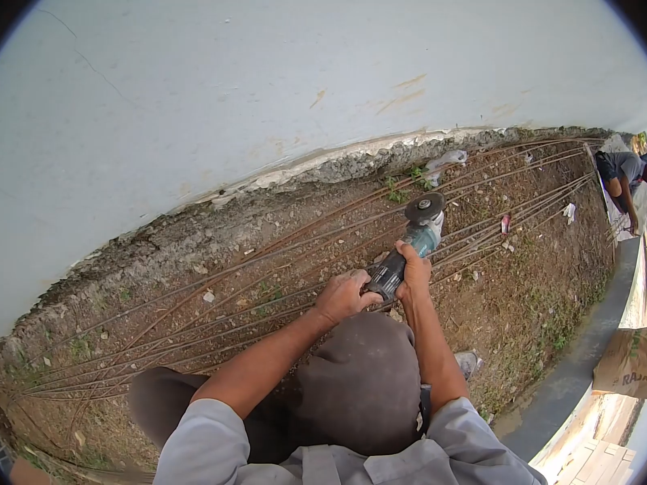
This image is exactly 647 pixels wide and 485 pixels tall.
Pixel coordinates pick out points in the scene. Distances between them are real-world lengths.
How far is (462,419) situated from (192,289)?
70.1cm

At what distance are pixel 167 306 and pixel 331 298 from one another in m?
0.52

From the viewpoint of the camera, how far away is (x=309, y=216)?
0.68 meters

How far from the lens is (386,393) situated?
0.26 metres

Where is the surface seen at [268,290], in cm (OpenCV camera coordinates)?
(-14.8, 12.7, 64.8)

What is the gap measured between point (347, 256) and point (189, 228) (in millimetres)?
420

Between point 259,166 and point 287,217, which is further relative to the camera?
point 287,217

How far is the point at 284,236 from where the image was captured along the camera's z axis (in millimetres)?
665

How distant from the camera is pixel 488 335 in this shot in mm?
683

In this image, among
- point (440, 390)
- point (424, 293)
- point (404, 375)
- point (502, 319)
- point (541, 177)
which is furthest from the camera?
point (541, 177)

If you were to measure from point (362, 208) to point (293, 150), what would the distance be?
32.7 cm

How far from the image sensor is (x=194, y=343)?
1.996 feet

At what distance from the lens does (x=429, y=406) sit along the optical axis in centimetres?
33.1

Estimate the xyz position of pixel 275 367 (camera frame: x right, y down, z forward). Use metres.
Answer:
(-0.071, 0.185, 0.332)

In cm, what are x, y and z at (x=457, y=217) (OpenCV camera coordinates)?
(42.2, -8.5, 70.5)

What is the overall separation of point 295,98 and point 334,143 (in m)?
0.17

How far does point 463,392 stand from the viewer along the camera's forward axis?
0.32 meters

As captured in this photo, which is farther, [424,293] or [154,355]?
[154,355]

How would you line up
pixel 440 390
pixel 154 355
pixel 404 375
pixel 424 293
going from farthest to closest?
pixel 154 355 → pixel 424 293 → pixel 440 390 → pixel 404 375

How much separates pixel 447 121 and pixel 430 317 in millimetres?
430

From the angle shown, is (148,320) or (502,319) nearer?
(148,320)

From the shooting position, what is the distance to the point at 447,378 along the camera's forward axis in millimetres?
346

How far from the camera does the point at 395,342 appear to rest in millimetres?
288
